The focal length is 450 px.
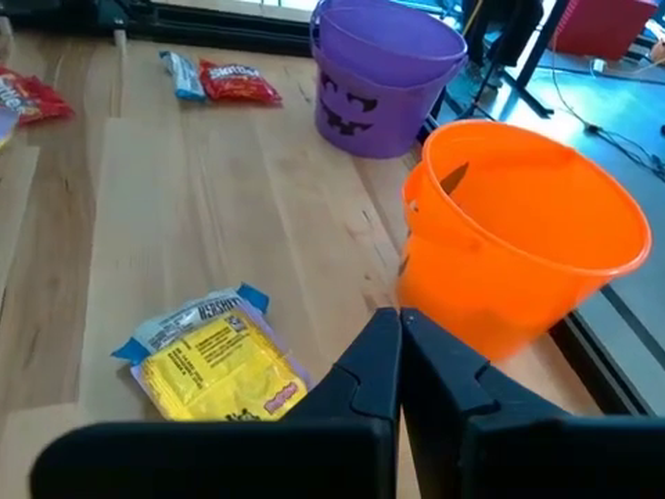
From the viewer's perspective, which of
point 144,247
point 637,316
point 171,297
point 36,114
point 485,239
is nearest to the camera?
point 485,239

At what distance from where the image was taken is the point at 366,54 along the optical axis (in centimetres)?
37.9

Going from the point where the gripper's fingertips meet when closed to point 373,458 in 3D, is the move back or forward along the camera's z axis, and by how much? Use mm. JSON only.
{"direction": "back", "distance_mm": 73}

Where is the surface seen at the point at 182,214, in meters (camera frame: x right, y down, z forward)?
(-0.115, -0.027, 0.355)

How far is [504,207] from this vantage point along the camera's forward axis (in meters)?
0.349

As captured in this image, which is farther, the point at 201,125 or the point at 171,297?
the point at 201,125

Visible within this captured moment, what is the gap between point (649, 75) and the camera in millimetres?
3767

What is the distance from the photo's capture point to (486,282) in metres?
0.241

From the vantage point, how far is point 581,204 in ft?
1.013

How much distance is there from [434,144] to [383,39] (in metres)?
0.249

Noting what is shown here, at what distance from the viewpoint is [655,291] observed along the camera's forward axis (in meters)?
1.784

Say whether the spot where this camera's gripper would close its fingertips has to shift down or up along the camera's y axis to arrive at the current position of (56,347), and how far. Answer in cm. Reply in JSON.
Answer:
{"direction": "down", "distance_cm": 3.6}

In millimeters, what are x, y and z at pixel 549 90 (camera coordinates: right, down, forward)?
(1534, -1122, 3081)

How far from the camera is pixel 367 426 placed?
0.118 feet

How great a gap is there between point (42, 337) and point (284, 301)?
0.141m

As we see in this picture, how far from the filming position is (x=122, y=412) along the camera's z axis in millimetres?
243

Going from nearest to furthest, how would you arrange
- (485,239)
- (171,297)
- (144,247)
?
1. (485,239)
2. (171,297)
3. (144,247)

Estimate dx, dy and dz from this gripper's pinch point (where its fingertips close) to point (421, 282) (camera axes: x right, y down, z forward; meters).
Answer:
(0.041, 0.003, 0.181)

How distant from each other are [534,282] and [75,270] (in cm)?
27.9

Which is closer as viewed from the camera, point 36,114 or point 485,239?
point 485,239

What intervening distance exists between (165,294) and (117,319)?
0.032 m

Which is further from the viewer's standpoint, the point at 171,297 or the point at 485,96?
the point at 485,96

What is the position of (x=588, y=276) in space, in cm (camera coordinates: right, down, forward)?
(12.9, 1.4, 21.9)

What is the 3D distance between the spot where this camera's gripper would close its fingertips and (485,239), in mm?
130

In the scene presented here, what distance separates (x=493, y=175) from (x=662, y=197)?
8.727 feet

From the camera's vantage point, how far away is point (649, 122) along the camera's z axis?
3.061 m

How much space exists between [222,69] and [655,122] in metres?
3.650
